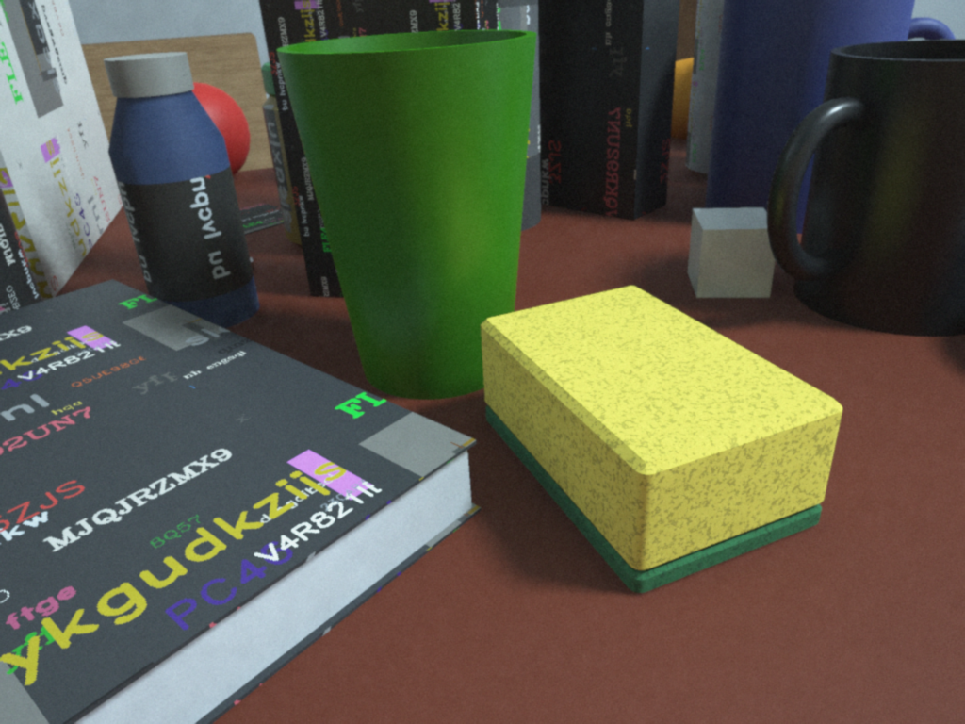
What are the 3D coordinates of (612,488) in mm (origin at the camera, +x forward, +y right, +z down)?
(163, 29, 29)

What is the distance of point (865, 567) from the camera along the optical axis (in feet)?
0.558

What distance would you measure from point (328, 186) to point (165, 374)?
7.8 cm

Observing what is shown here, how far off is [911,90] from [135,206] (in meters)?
0.285

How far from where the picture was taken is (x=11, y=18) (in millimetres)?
358

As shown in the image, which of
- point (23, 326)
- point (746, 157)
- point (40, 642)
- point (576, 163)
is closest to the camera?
point (40, 642)

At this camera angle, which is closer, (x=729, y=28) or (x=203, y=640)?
(x=203, y=640)

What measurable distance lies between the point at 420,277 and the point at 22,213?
0.739ft

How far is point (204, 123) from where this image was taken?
287 millimetres

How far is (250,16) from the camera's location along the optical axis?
3586 millimetres

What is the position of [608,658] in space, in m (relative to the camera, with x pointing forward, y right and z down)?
(0.151, 0.026, 0.062)

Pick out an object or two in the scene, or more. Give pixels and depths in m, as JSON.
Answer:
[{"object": "sponge", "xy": [657, 432], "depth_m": 0.160}, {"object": "bottle", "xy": [178, 190], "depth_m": 0.282}]

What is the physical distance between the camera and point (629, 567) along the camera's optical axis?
0.166 m

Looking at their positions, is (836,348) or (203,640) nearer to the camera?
(203,640)

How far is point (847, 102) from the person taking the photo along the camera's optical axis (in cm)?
24.6

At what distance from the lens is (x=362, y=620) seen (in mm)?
164

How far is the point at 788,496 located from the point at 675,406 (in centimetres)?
3.6

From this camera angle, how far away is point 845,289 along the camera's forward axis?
280mm
